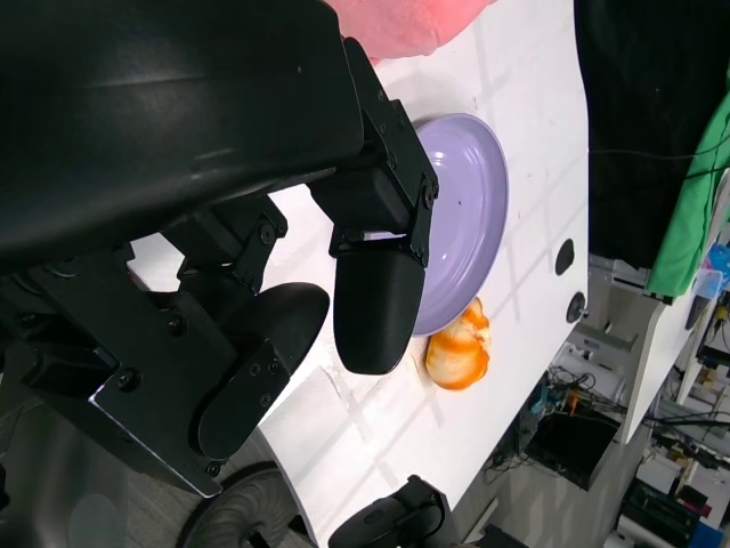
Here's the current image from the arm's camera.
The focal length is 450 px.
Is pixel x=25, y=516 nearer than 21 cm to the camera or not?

No.

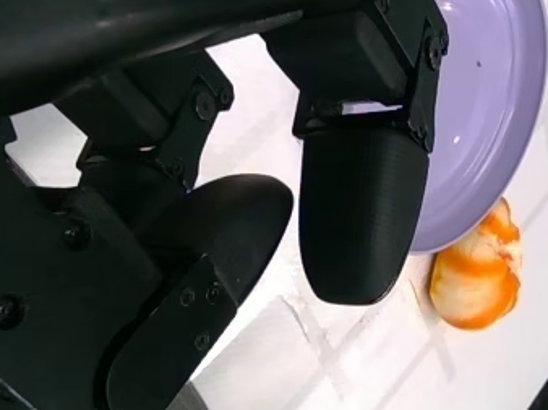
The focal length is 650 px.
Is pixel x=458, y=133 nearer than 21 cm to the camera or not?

No.

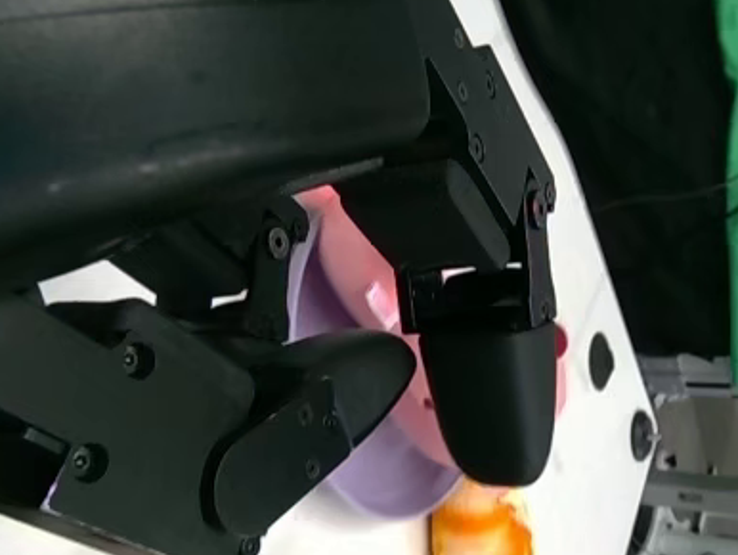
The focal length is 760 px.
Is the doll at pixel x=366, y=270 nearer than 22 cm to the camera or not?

No.

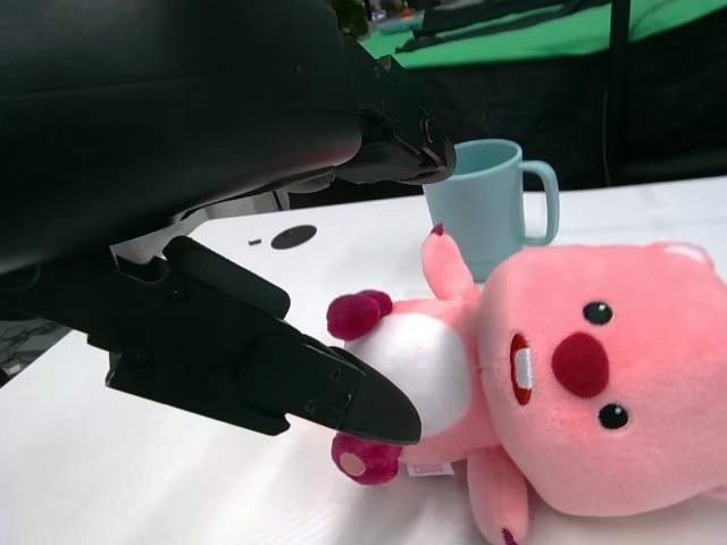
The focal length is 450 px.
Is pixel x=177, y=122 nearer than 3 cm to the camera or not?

No.

